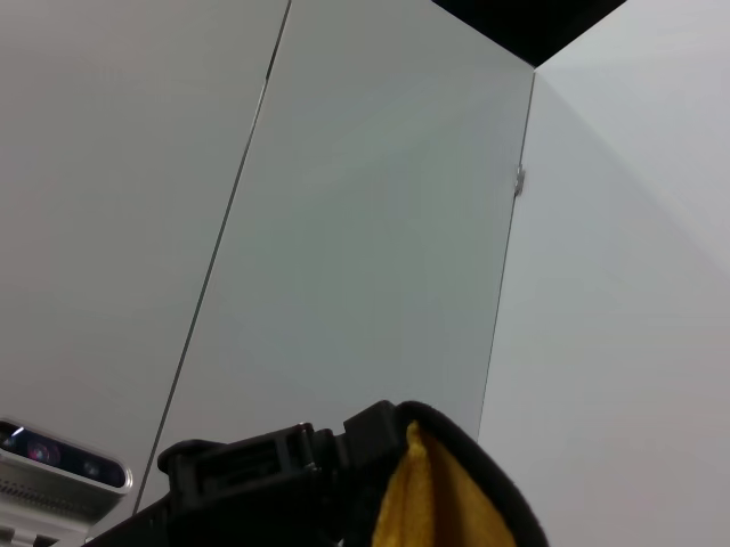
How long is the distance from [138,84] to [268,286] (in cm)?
26.0

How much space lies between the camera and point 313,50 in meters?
0.889

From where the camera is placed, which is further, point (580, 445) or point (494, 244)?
point (494, 244)

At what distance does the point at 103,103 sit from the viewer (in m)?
0.730

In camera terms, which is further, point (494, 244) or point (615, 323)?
point (494, 244)

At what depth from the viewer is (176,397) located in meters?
0.708

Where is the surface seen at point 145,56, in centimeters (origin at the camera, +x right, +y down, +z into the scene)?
(-24.9, -24.1, 76.5)

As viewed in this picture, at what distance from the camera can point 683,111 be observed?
79.5cm

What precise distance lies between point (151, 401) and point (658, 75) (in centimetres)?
70.1

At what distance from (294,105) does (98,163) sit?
252mm

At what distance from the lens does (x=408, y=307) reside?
88.7 cm

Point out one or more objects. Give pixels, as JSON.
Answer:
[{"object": "towel", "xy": [438, 501]}]

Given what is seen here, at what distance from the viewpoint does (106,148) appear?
0.722 meters

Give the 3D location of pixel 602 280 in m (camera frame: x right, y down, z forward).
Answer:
(0.268, 0.006, 0.810)

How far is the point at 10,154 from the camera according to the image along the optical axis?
672mm

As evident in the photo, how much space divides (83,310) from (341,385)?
0.294 meters

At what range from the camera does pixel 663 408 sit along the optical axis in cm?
67.0

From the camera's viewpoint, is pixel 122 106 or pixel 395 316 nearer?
pixel 122 106
